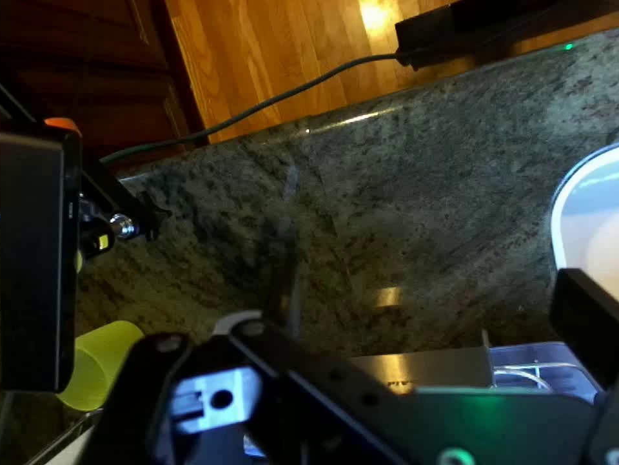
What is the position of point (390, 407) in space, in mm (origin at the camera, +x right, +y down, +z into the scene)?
(14, 30, 81)

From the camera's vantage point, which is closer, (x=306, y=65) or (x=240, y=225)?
(x=240, y=225)

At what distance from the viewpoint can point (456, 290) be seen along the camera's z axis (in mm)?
450

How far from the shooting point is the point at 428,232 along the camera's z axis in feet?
1.46

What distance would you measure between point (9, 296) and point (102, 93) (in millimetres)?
1011

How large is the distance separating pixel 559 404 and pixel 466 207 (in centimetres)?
35.7

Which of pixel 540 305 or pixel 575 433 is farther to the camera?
pixel 540 305

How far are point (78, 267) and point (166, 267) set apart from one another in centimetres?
23.7

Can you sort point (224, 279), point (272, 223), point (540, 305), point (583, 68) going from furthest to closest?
point (224, 279)
point (272, 223)
point (540, 305)
point (583, 68)

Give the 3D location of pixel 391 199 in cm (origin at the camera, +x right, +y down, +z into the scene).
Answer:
(7.8, -3.1, 44.7)

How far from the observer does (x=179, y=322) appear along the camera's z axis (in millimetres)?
571

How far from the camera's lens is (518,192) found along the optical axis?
0.41 metres

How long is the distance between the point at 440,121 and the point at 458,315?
187 mm

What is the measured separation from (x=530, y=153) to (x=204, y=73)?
120.7 centimetres

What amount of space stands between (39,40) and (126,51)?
0.24 metres

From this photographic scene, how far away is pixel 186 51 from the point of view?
56.10 inches

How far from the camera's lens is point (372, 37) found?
4.103 ft

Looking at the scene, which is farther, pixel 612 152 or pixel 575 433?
pixel 612 152

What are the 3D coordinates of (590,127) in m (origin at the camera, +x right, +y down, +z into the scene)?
(0.236, -0.088, 0.385)

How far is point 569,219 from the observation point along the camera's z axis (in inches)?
16.22

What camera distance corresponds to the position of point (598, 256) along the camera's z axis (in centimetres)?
41.6

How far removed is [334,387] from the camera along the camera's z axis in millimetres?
87

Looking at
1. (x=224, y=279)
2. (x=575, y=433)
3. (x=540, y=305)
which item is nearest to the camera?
(x=575, y=433)
